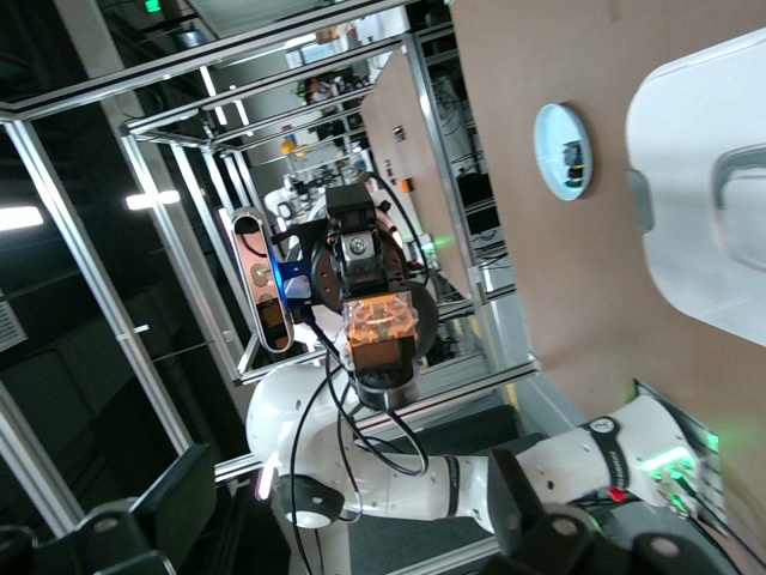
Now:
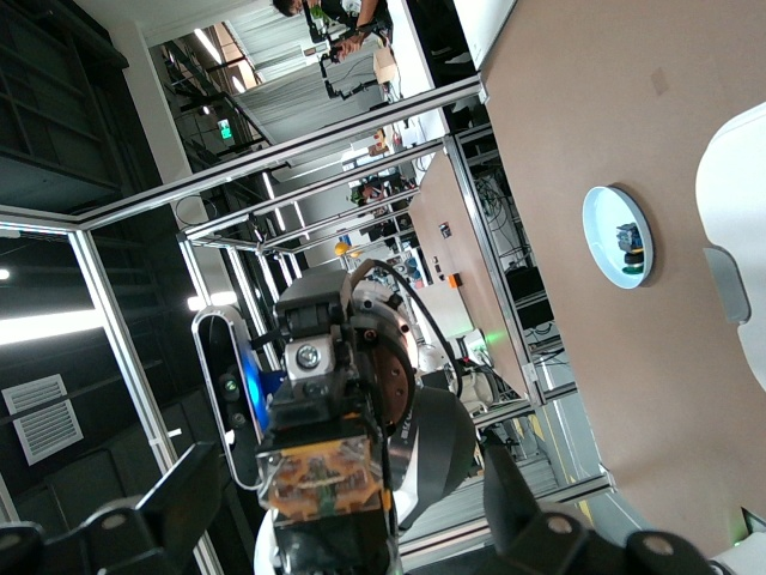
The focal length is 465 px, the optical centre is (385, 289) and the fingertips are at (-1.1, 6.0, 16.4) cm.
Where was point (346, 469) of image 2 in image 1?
[397, 312]
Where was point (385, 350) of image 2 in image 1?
[387, 244]
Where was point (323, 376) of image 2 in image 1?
[369, 258]
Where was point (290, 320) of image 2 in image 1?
[337, 220]
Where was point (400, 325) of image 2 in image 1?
[389, 226]
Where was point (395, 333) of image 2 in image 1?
[389, 232]
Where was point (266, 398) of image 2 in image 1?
[286, 282]
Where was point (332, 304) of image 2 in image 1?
[368, 210]
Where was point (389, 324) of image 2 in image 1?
[383, 224]
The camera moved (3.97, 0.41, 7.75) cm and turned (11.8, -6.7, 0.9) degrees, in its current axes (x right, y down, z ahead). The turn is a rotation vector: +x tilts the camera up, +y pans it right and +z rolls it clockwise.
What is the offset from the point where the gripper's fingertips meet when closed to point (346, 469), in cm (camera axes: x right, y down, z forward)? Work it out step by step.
In image 1: (397, 312)
Lens distortion: small
Without the rotation = (397, 312) rotated by (-11.8, 6.7, -0.9) degrees = (454, 411)
Disparity in x = 454 - 346 = 108 px
Pixels from centre = 454 - 385 = 69 px
Depth = (focal length * move right - pixels from centre * move ahead) / disparity = (465 * 3.97 - 69 * 7.75) / 108 = (1846.05 - 534.75) / 108 = 1311.3 / 108 = 12.1 cm
Right of the camera = (x - centre x) * depth / focal length = (346 - 385) * 12.1 / 465 = -1.0 cm
Down from the camera = (y - centre y) * depth / focal length = (469 - 289) * 12.1 / 465 = 4.7 cm
Offset = (right, down, depth) - fingertips = (-1.0, 4.7, 12.1) - (-1.1, 6.0, 16.4) = (0.1, -1.3, -4.3) cm
Between the fingers? maybe
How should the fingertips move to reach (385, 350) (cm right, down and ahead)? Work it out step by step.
In image 1: (387, 244)
Lens distortion: small
Without the rotation = (387, 244) rotated by (-11.8, 6.7, -0.9) degrees = (442, 340)
Disparity in x = 442 - 385 = 57 px
Pixels from centre = 442 - 385 = 57 px
Depth = (focal length * move right - pixels from centre * move ahead) / disparity = (465 * 3.97 - 57 * 7.75) / 57 = (1846.05 - 441.75) / 57 = 1404.3 / 57 = 24.6 cm
Right of the camera = (x - centre x) * depth / focal length = (385 - 385) * 24.6 / 465 = 0.0 cm
Down from the camera = (y - centre y) * depth / focal length = (350 - 289) * 24.6 / 465 = 3.2 cm
Offset = (right, down, depth) - fingertips = (0.0, 3.2, 24.6) - (-1.1, 6.0, 16.4) = (1.1, -2.8, 8.2) cm
Between the fingers? no
